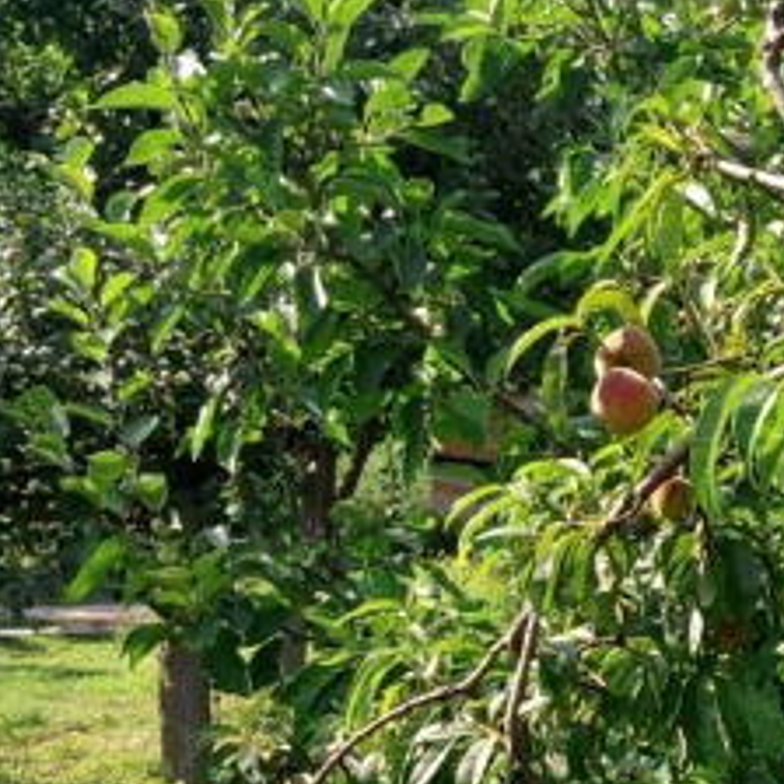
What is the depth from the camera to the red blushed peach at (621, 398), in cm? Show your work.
Opposite edges: (624, 366), (624, 438)
Real span parallel to the image plane ≈ 7.5 cm
Span in the image = 438 - 366 = 72 px
Focal length ≈ 1660 px
Depth = focal length × real span / span in the image = 1660 × 7.5 / 72 = 172.9 cm
